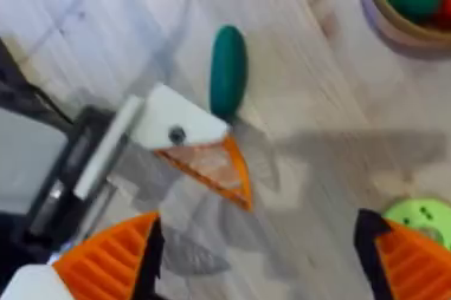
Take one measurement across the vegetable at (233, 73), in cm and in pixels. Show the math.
True size ≈ 3.5 cm
Opposite edges: (210, 73), (246, 73)
Size in pixels = 246 − 210 = 36 px
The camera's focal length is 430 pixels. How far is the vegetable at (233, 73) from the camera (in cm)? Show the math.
Depth = focal length × true size / size in pixels = 430 × 3.5 / 36 = 41.8 cm
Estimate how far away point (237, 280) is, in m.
0.470
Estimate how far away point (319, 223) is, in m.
0.449
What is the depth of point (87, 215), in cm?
29.4
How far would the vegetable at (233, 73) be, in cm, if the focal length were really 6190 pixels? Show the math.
Depth = focal length × true size / size in pixels = 6190 × 3.5 / 36 = 601.8 cm
